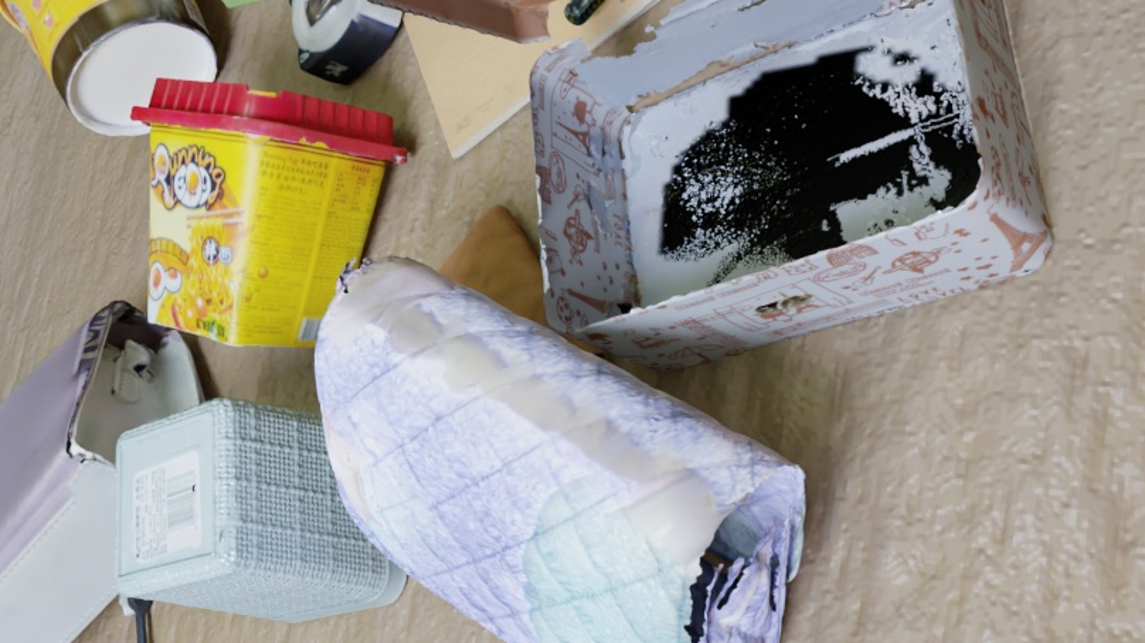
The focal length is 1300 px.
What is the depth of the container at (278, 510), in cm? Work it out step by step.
Edges: (116, 569), (402, 571)
Physical size ≈ 13.4 cm
Size in pixels = √((402 - 116)² + (571 - 569)²) = 286 px
Depth = focal length · physical size / size in pixels = 1300 · 13.4 / 286 = 60.9 cm
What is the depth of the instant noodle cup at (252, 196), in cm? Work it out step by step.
Edges: (149, 156), (408, 156)
Physical size ≈ 13.2 cm
Size in pixels = 408 - 149 = 259 px
Depth = focal length · physical size / size in pixels = 1300 · 13.2 / 259 = 66.3 cm
